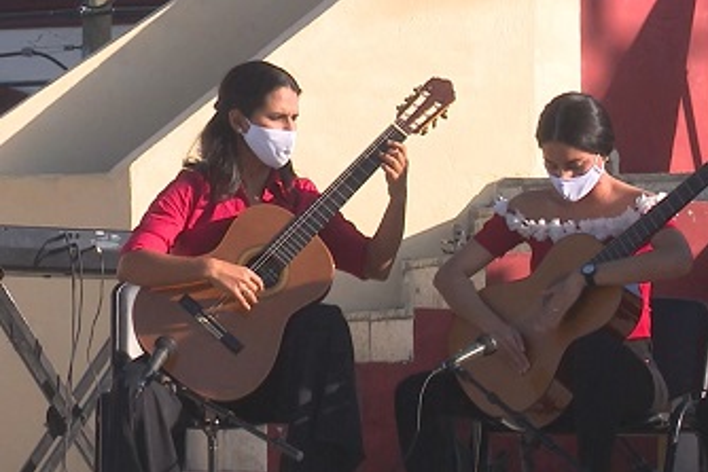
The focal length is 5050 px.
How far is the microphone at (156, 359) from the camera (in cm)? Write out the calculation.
Opposite edges: (160, 336), (143, 388)
True size across the view ~ 13.6 cm
Size in the image = sqrt((160 - 143)**2 + (388 - 336)**2) = 55 px
Distance = focal length * true size / size in the image = 5050 * 13.6 / 55 = 1248.7 cm
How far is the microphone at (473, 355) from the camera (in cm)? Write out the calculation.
Opposite edges: (441, 366), (495, 341)
True size across the view ~ 14.7 cm
Size in the image = sqrt((495 - 441)**2 + (366 - 341)**2) = 60 px
Distance = focal length * true size / size in the image = 5050 * 14.7 / 60 = 1237.2 cm
